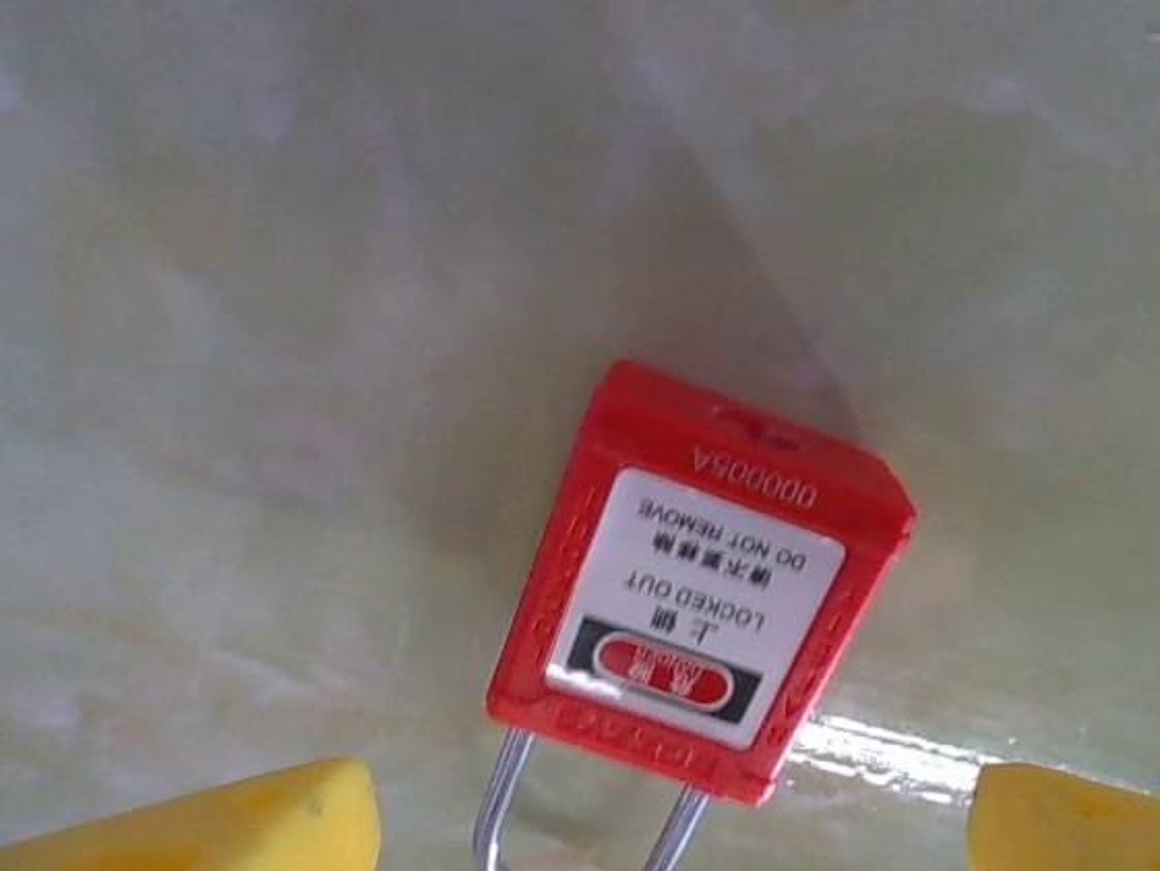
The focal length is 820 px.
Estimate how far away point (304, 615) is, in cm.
12.1
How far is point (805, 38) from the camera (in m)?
0.09
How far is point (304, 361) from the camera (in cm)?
10.7
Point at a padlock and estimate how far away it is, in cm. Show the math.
Position in the image: (718, 547)
Endpoints: (515, 615), (799, 723)
Apparent size = sqrt((799 - 515)^2 + (723 - 615)^2) = 304 px
Physical size ≈ 3.7 cm
Distance = focal length * physical size / apparent size = 820 * 3.7 / 304 = 10.0 cm
